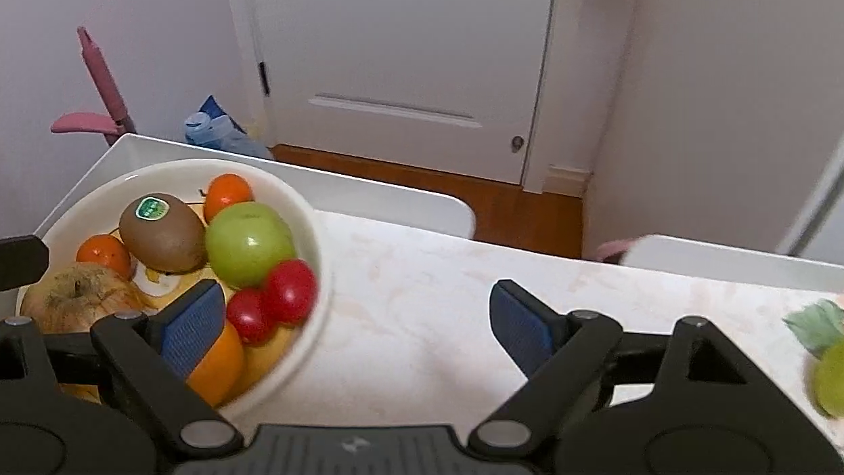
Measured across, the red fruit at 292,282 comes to 3 centimetres.
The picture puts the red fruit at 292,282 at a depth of 25 centimetres.
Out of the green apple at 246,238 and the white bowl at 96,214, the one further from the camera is the white bowl.
